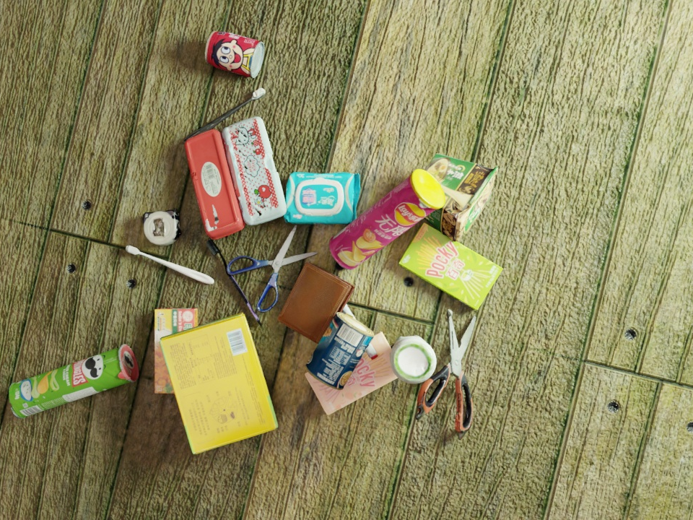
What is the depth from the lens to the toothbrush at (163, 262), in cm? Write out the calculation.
Edges: (125, 248), (214, 282)
Real size across the line of sight ~ 17.8 cm
Apparent size = sqrt((214 - 125)**2 + (282 - 248)**2) = 95 px
Focal length ~ 660 px
Distance = focal length * real size / apparent size = 660 * 17.8 / 95 = 123.7 cm
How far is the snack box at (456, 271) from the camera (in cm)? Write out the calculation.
Edges: (410, 242), (490, 290)
Real size across the line of sight ~ 16.1 cm
Apparent size = sqrt((490 - 410)**2 + (290 - 242)**2) = 93 px
Distance = focal length * real size / apparent size = 660 * 16.1 / 93 = 114.3 cm
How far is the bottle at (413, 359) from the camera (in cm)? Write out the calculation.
Edges: (413, 335), (413, 384)
Real size across the line of sight ~ 7.8 cm
Apparent size = 384 - 335 = 49 px
Distance = focal length * real size / apparent size = 660 * 7.8 / 49 = 105.1 cm
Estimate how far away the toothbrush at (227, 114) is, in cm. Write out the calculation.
Edges: (184, 141), (264, 88)
Real size across the line of sight ~ 17.8 cm
Apparent size = sqrt((264 - 184)**2 + (141 - 88)**2) = 96 px
Distance = focal length * real size / apparent size = 660 * 17.8 / 96 = 122.4 cm
